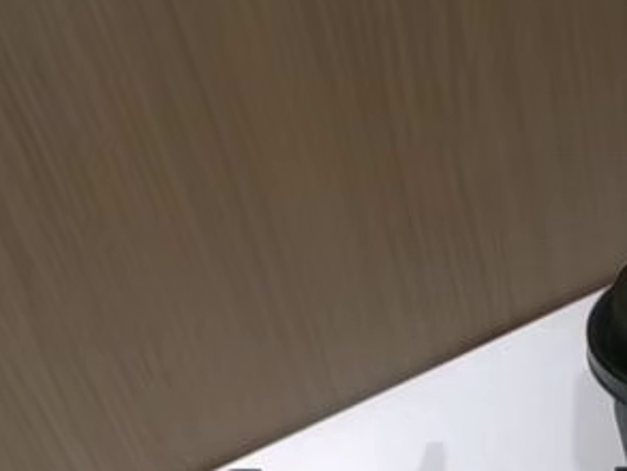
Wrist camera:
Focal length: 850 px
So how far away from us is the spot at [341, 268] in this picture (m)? Around 0.395m
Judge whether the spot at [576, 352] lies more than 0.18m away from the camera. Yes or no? Yes
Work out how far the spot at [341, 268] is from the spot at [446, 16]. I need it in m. Around 0.122m
